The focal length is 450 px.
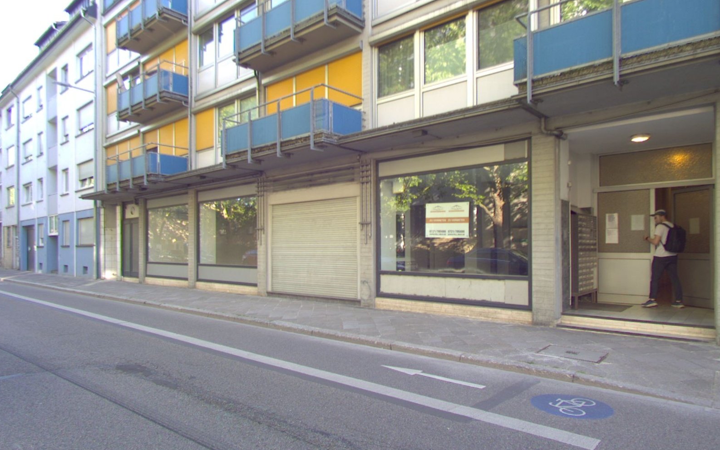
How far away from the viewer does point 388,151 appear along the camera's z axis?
10.2 meters

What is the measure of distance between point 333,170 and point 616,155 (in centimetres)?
622

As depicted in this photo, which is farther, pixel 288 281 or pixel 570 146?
pixel 288 281

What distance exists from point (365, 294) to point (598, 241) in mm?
5077

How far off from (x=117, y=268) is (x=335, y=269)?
43.2 feet

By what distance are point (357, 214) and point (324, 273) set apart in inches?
69.7

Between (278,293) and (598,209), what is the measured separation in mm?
8205

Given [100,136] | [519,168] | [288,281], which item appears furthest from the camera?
[100,136]

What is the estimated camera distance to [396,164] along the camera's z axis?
10.2 meters

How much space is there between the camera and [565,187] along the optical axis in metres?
8.14

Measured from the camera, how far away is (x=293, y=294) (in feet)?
39.8

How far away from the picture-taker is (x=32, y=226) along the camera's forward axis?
29.1 m

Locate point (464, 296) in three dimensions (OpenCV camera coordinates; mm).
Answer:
(2073, 1373, 8974)

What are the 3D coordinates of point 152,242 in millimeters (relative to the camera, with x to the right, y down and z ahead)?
(-8523, 719, 18451)

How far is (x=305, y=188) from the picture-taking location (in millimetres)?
11953

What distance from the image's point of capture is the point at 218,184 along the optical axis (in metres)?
14.6

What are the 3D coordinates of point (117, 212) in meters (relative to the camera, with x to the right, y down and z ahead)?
(-10.72, -0.53, 19.86)

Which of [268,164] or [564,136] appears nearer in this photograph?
[564,136]

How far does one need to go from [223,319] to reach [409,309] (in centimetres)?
421

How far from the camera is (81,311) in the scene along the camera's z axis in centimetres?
1157

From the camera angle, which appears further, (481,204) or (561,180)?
(481,204)

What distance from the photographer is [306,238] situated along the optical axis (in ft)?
39.5

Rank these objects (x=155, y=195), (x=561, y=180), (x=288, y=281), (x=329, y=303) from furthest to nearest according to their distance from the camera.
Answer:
(x=155, y=195)
(x=288, y=281)
(x=329, y=303)
(x=561, y=180)
